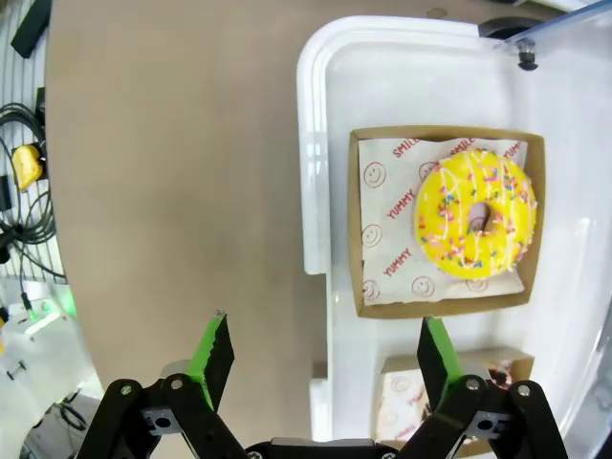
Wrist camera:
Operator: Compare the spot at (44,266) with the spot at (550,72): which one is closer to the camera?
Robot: the spot at (550,72)
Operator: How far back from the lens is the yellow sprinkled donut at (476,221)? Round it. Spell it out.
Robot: nine inches
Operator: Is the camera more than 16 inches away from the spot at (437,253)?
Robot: nope
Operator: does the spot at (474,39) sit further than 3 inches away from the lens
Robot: yep
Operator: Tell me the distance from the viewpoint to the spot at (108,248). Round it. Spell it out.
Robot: eleven inches
